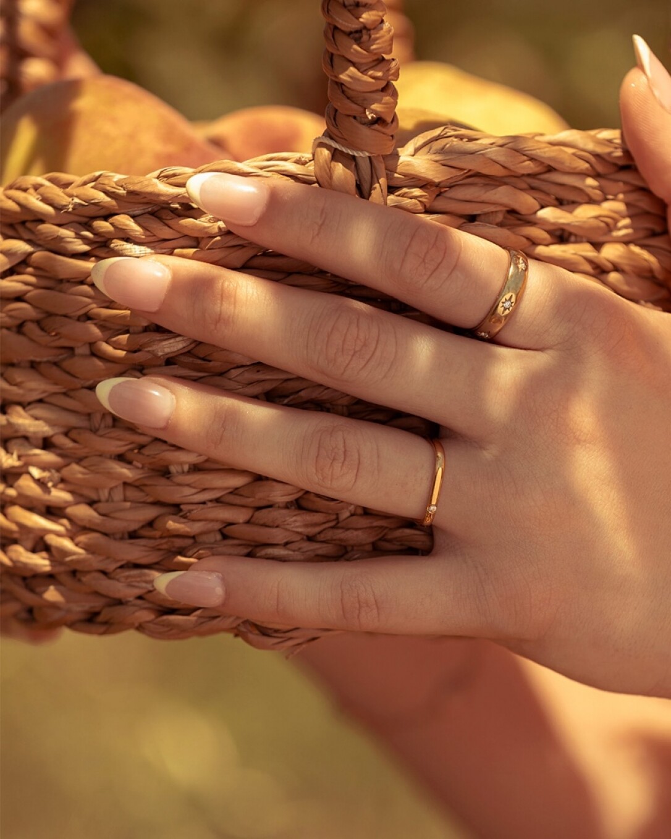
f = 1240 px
What's the distance to the gold ring located at x=505, y=297 from the camera position (cm)? Measured from the camera, the gold ring located at x=505, y=297 is 24.1 cm away.
In three-dimensional space, how far apart are the yellow fruit located at x=468, y=101 and the gold ring located at x=505, y=297 (cm)? The real-world distance between the yellow fruit located at x=468, y=101 and the gold ring located at x=505, y=297 is approximately 10.2 cm.
What's the distance to the spot at pixel x=476, y=650 from the camera position (cm)? Looking through the camera, the spot at pixel x=476, y=650 is about 37.3 cm away.
How far does the camera sit from the yellow fruit located at x=468, y=101 (cm)? The distance between the lens and the yellow fruit located at x=468, y=101 is 32.4 cm.
How far is the spot at pixel x=63, y=461 from where the picture was taken (cm)? From the lens, the spot at pixel x=63, y=461 is about 25.7 cm away.
What's the camera's distance to the spot at pixel x=546, y=160 (cm)? The photo places the spot at pixel x=546, y=160 at a depth of 24.5 cm.
Taking depth into account, what's the distance between the spot at pixel x=511, y=238 and the spot at pixel x=546, y=160 (cm)? The straight-line distance between the spot at pixel x=511, y=238 and the spot at pixel x=546, y=160 is 1.7 cm.
